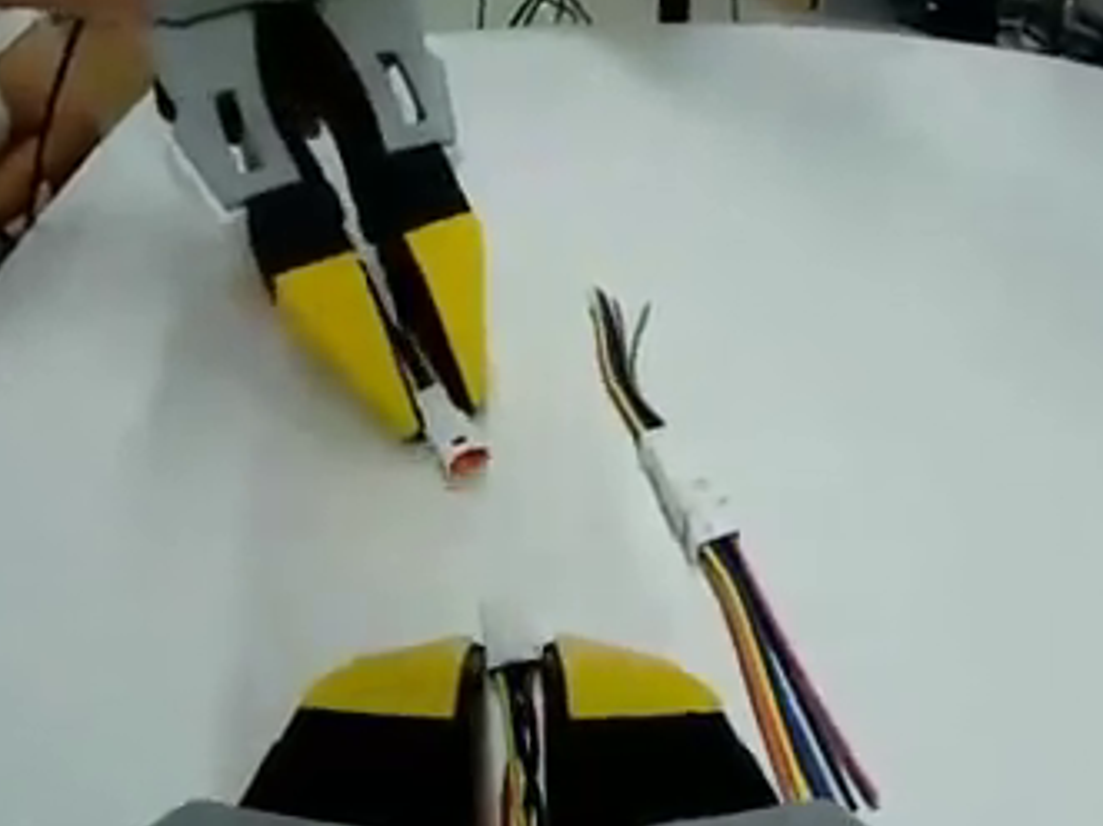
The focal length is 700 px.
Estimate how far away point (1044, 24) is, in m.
3.08
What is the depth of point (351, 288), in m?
0.17
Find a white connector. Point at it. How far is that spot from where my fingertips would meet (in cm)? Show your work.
Where the fingertips would meet: at (554, 617), depth: about 12.8 cm
White connector: at (454, 441), depth: about 16.9 cm
Ahead = object depth - fingertip depth = 16.9 - 12.8 = 4.1 cm
Right of the fingertips: about -2.1 cm
Down from the fingertips: about -2.9 cm
Distance = sqrt(ahead^2 + right^2 + down^2) = sqrt(4.1^2 + (-2.1)^2 + (-2.9)^2) = 5.4 cm
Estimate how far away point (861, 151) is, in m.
0.32
